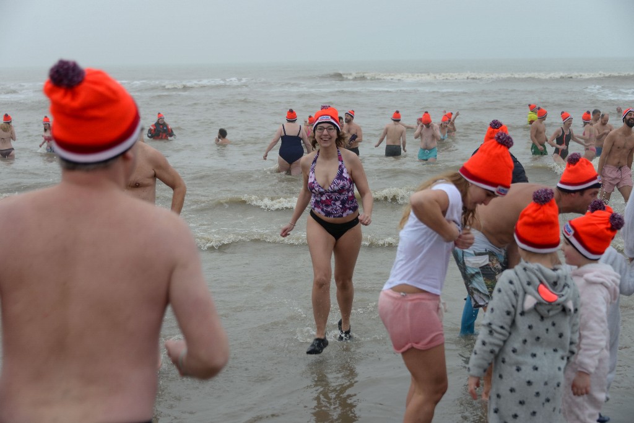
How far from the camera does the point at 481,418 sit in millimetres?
4254

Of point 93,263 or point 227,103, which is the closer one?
point 93,263

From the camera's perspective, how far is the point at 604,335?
3213 millimetres

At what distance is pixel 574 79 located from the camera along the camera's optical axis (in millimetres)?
61812

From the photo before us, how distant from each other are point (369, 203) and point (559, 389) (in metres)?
2.61

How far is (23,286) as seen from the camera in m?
1.72

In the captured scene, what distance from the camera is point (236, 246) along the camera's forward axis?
9.09 metres

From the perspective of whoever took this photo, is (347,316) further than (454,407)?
Yes

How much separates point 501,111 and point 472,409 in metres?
29.4

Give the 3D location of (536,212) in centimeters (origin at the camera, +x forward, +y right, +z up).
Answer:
(309, 112, -1)

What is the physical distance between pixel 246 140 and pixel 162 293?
20878 millimetres

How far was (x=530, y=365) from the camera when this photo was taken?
2.98 meters

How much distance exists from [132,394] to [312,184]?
367cm

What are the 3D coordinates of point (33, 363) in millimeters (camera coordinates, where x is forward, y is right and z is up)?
(1739, -814, -436)

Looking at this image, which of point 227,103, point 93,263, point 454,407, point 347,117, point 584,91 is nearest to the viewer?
point 93,263

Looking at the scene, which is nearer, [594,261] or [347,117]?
[594,261]

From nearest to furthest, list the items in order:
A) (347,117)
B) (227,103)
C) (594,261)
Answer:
(594,261) < (347,117) < (227,103)

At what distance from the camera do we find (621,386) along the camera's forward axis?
4625 mm

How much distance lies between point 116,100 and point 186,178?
1409cm

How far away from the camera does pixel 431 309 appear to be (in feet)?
11.0

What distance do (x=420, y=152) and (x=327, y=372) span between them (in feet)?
42.3

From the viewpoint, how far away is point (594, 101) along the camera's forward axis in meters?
36.1

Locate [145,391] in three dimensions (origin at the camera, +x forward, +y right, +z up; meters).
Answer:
(1.80, -0.51, -0.54)
